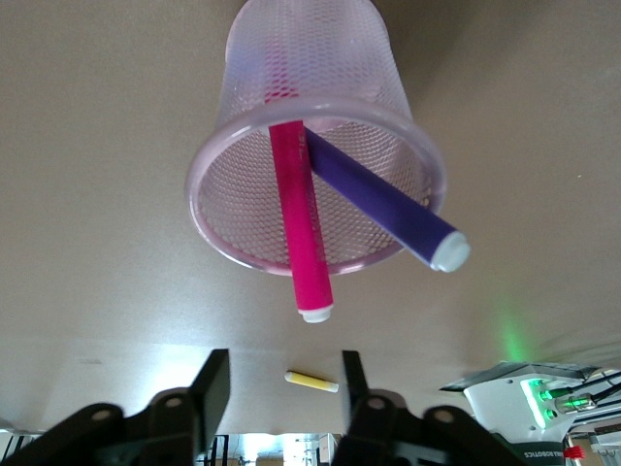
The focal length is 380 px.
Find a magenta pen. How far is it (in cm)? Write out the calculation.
Pixel: (302, 228)
Opposite edges: (284, 225), (317, 220)
Apparent size = √((317 - 284)² + (225 - 220)²) = 33 px
Physical size ≈ 1.1 cm
Distance from the camera = focal length · physical size / apparent size = 380 · 1.1 / 33 = 12.7 cm
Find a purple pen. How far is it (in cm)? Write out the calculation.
Pixel: (383, 199)
Opposite edges: (369, 217), (392, 186)
Apparent size = √((392 - 369)² + (217 - 186)²) = 39 px
Physical size ≈ 1.1 cm
Distance from the camera = focal length · physical size / apparent size = 380 · 1.1 / 39 = 10.7 cm
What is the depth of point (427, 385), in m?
0.753
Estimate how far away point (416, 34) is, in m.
0.179
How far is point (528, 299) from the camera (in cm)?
43.3
